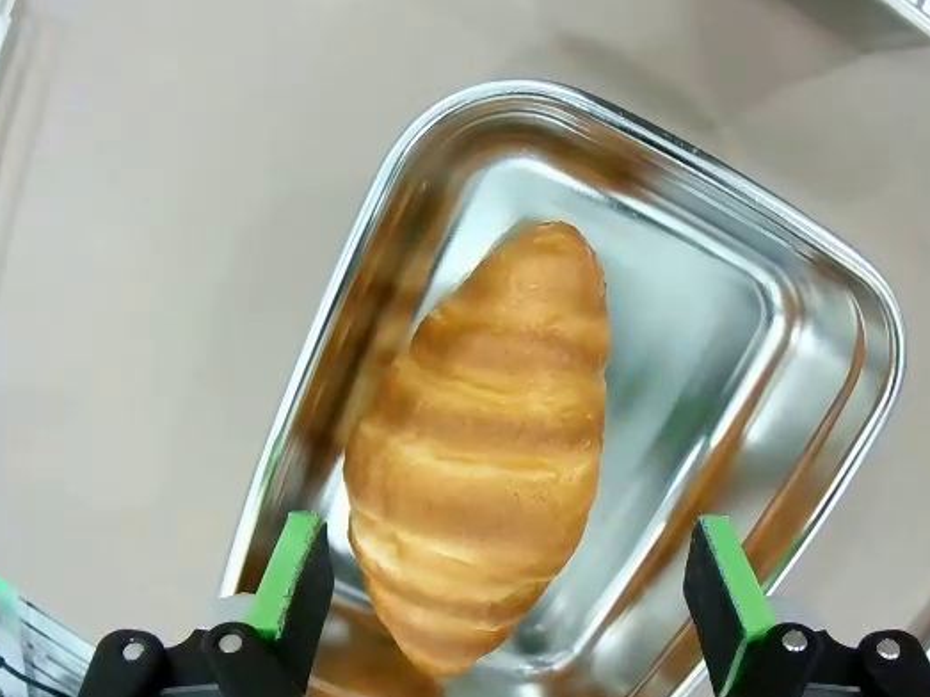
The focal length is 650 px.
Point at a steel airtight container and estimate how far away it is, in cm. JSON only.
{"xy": [804, 347], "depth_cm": 16.7}
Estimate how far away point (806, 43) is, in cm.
16.4
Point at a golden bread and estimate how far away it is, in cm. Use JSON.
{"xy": [486, 438], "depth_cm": 15.3}
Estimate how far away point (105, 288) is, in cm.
18.4
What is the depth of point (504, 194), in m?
0.172
